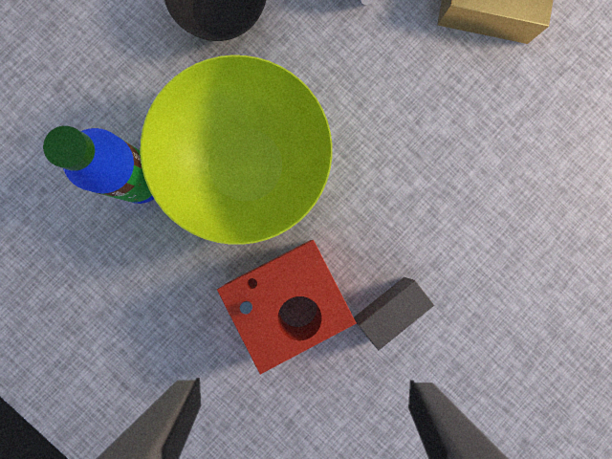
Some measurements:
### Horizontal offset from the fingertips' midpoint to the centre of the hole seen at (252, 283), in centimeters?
4.0 centimetres

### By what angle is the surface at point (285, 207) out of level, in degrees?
47 degrees

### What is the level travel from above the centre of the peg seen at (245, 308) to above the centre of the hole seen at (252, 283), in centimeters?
2.2 centimetres

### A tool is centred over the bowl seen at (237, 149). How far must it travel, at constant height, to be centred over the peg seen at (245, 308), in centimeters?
14.4 centimetres

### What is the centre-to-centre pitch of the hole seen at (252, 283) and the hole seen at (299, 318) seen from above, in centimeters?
5.5 centimetres

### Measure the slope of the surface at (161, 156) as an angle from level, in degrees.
65 degrees

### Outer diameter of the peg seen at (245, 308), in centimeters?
1.1 centimetres

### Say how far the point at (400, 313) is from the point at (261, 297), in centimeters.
13.9 centimetres

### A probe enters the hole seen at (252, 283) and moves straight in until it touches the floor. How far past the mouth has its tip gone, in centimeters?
0.9 centimetres

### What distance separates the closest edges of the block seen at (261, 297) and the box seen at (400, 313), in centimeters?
0.9 centimetres

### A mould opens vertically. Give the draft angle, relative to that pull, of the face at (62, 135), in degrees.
90 degrees

